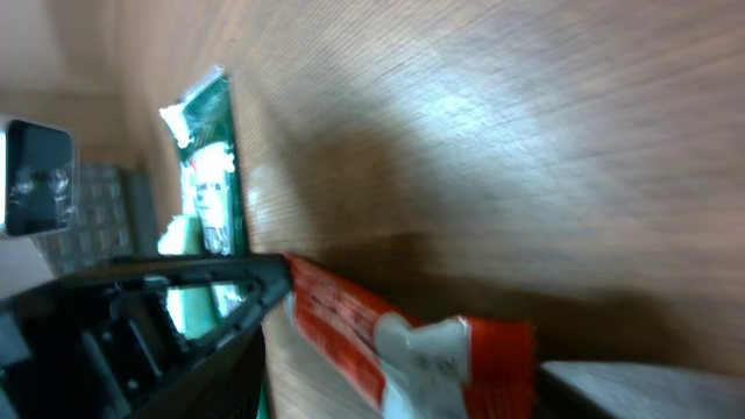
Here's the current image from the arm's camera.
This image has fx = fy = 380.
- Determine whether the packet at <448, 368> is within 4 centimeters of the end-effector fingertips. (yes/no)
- yes
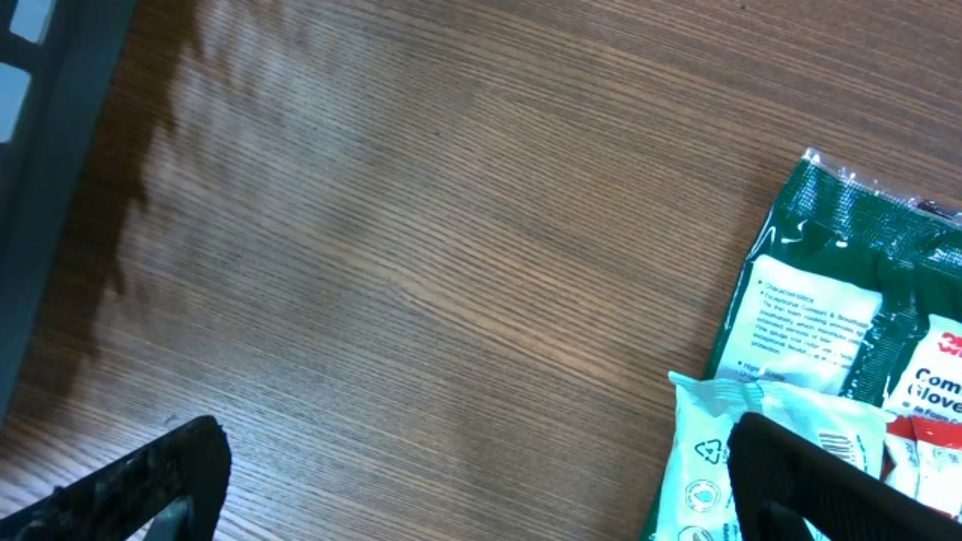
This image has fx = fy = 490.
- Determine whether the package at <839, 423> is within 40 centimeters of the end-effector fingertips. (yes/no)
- yes
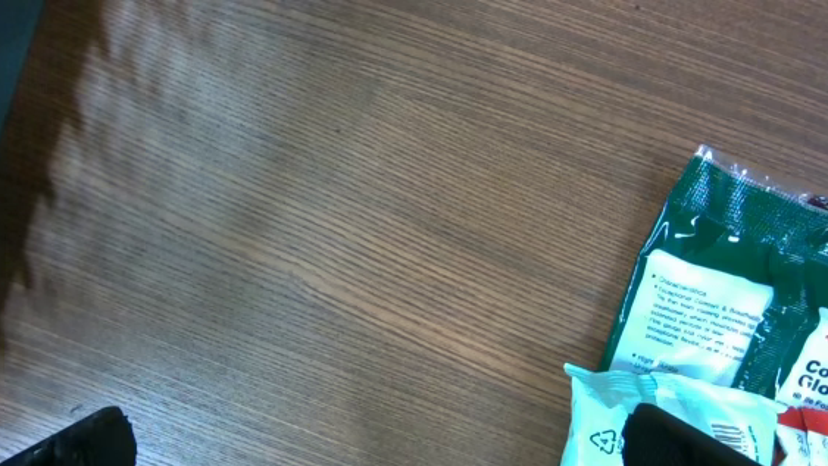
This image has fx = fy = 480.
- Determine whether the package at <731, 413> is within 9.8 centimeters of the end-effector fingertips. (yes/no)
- no
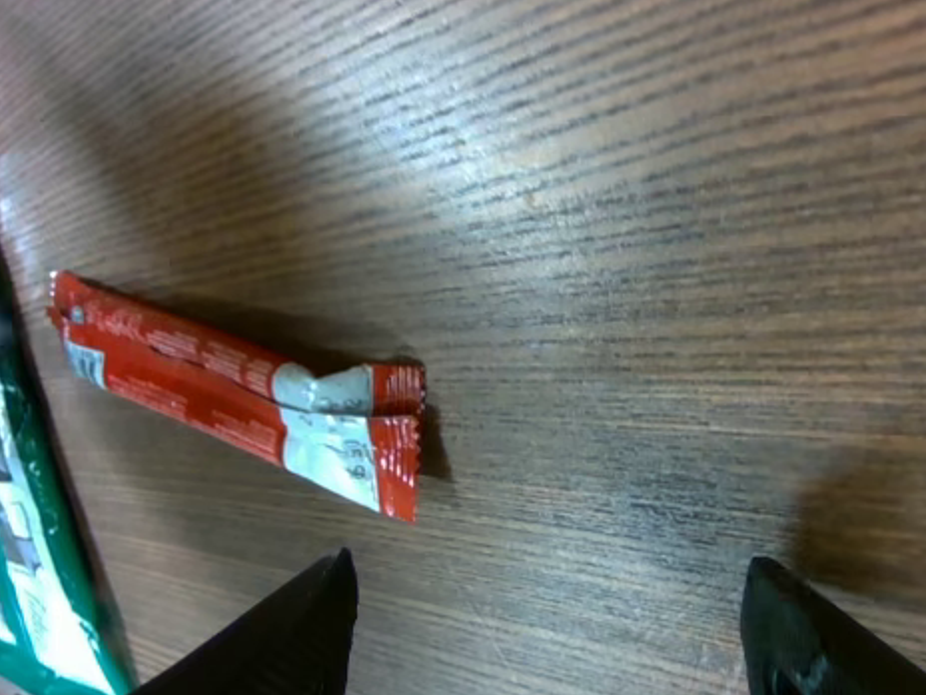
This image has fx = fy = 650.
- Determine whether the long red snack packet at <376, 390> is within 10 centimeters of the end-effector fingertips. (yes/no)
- yes
